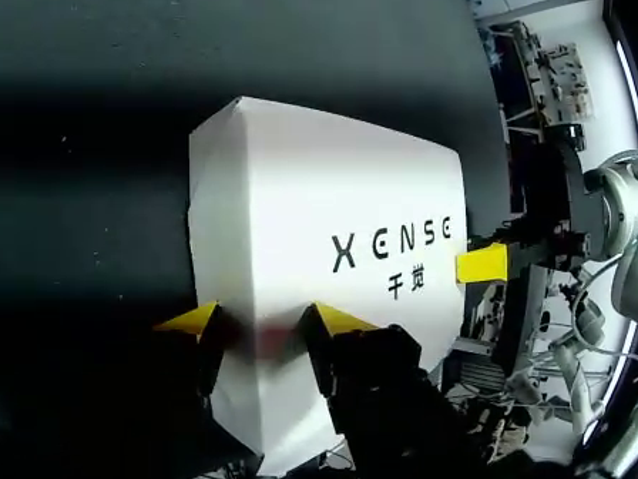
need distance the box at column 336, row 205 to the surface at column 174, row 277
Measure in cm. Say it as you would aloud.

Seven centimetres.

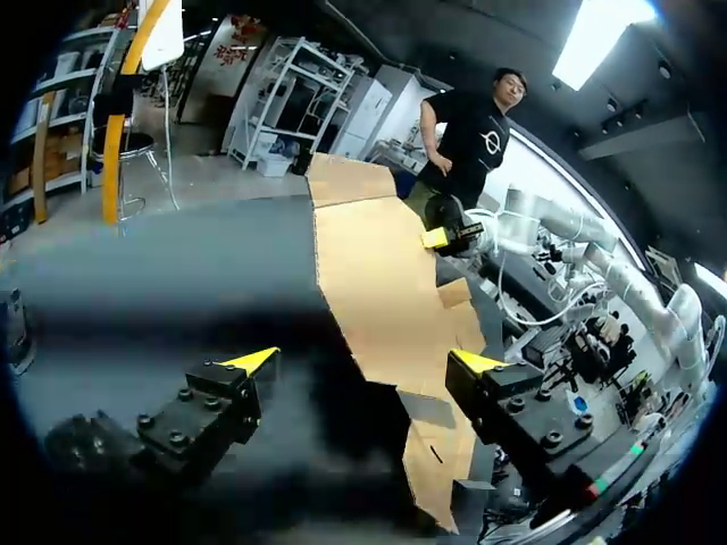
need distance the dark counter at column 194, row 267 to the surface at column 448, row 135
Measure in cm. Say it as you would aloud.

One hundred twenty-eight centimetres.

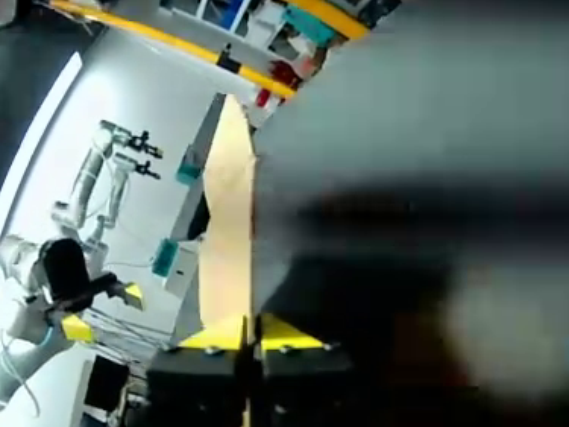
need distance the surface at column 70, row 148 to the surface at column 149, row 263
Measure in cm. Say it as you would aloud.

One hundred forty-nine centimetres.

